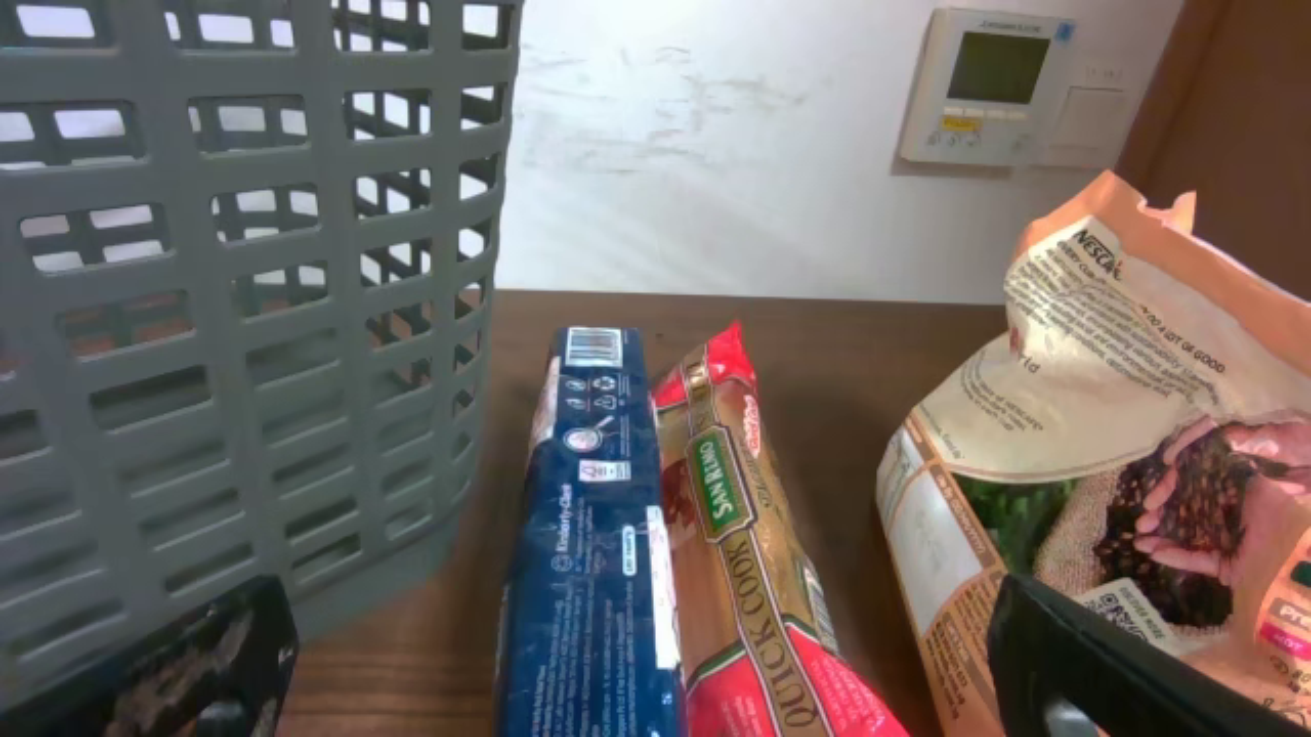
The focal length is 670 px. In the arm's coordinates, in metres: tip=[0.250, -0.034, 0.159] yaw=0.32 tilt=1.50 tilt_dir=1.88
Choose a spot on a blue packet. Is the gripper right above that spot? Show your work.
Blue packet: at (599, 553)
Where the gripper would land: below the image
Error right in the image ≈ -0.010 m
Error up in the image ≈ 0.115 m
Image right, in the arm's axes = (cos(yaw), sin(yaw)) = (cos(0.32), sin(0.32)) = (0.949, 0.315)
Image up, in the arm's axes = (-sin(yaw), cos(yaw)) = (-0.315, 0.949)
Move = error right × image right + error up × image up = -0.010 × (0.949, 0.315) + 0.115 × (-0.315, 0.949) = (-0.046, 0.106) m
New position = tip + move = (0.250, -0.034) + (-0.046, 0.106) = (0.204, 0.072) m
Length of the move = √((-0.046)² + 0.106²) = 0.116 m
Lined up (within 0.02 m)? 0.116 ≥ 0.02, so no
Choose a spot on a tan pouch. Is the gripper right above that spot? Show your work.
Tan pouch: at (1107, 451)
Where the gripper would land: below the image
Error right in the image ≈ 0.177 m
Error up in the image ≈ 0.138 m
Image right, in the arm's axes = (cos(yaw), sin(yaw)) = (cos(0.32), sin(0.32)) = (0.949, 0.315)
Image up, in the arm's axes = (-sin(yaw), cos(yaw)) = (-0.315, 0.949)
Move = error right × image right + error up × image up = 0.177 × (0.949, 0.315) + 0.138 × (-0.315, 0.949) = (0.125, 0.187) m
New position = tip + move = (0.250, -0.034) + (0.125, 0.187) = (0.375, 0.153) m
Length of the move = √(0.125² + 0.187²) = 0.225 m
Lined up (within 0.02 m)? 0.225 ≥ 0.02, so no
